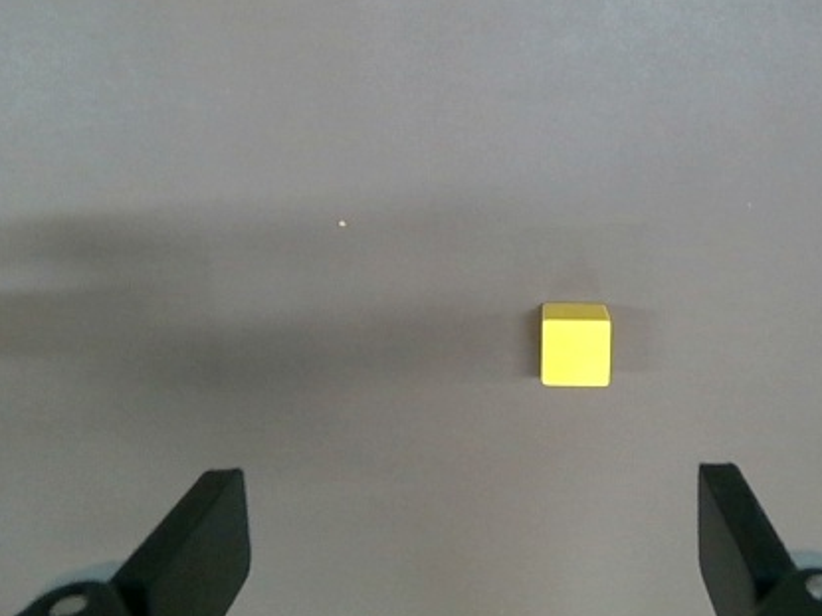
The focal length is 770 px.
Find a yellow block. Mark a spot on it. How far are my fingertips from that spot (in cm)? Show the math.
Where the fingertips would meet: at (473, 480), depth ≈ 16.4 cm
Yellow block: at (573, 327), depth ≈ 55.3 cm
Ahead = object depth − fingertip depth = 55.3 − 16.4 = 38.9 cm
Right of the fingertips ≈ 4.6 cm
Down from the fingertips ≈ 3.2 cm
Distance = √(ahead² + right² + down²) = √(38.9² + 4.6² + 3.2²) = 39.3 cm
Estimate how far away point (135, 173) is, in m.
0.595
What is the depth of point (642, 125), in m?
0.582
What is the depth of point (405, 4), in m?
0.574
